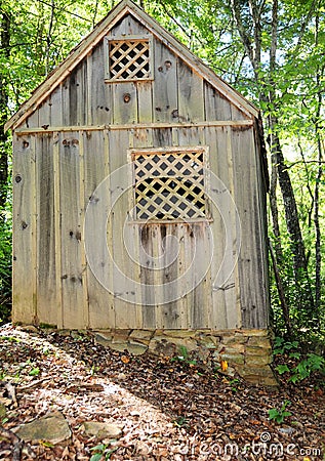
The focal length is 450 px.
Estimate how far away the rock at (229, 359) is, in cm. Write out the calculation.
Edge pixels: (218, 357), (244, 359)
True size: about 32.7 cm
Size in the image = sqrt((244 - 218)^2 + (359 - 357)^2) = 26 px
Distance = focal length * true size / size in the image = 450 * 32.7 / 26 = 566.0 cm
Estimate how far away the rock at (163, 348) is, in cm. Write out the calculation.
Edge pixels: (148, 346), (175, 346)
True size: about 34.0 cm
Size in the image = 175 - 148 = 27 px
Distance = focal length * true size / size in the image = 450 * 34.0 / 27 = 566.7 cm
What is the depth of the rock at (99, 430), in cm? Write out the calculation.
Edge pixels: (82, 429), (121, 433)
True size: about 31.5 cm
Size in the image = sqrt((121 - 82)^2 + (433 - 429)^2) = 39 px
Distance = focal length * true size / size in the image = 450 * 31.5 / 39 = 363.5 cm
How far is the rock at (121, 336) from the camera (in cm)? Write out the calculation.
Edge pixels: (113, 333), (130, 333)
True size: about 22.1 cm
Size in the image = 130 - 113 = 17 px
Distance = focal length * true size / size in the image = 450 * 22.1 / 17 = 585.0 cm
